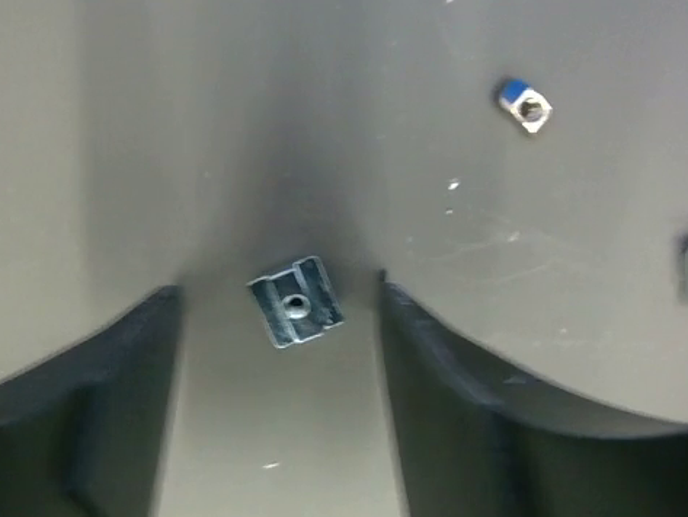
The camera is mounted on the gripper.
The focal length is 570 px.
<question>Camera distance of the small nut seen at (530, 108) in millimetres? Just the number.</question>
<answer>140</answer>
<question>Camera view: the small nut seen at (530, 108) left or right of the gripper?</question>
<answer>right</answer>
